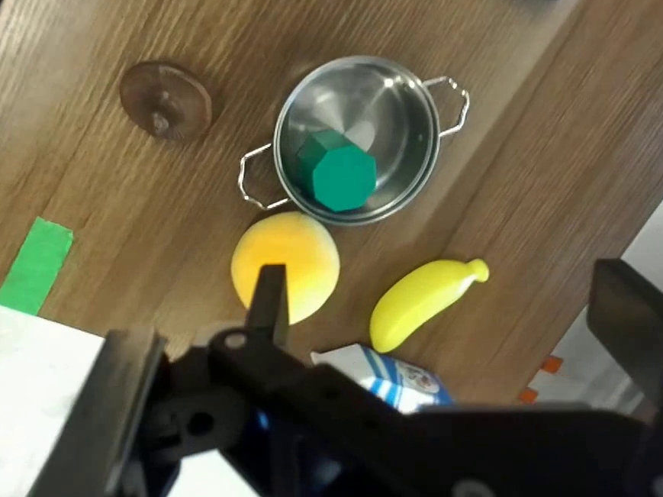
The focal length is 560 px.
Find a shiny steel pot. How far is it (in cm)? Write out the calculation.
Position in the image: (363, 98)
Edge pixels: (290, 95), (417, 192)
Apparent span = √((417 − 290)² + (192 − 95)²) = 160 px
True span ≈ 9.3 cm
Distance from the camera = focal length × true span ÷ apparent span = 560 × 9.3 ÷ 160 = 32.5 cm
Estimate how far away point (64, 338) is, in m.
1.12
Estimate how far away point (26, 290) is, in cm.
32.0
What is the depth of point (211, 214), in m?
0.33
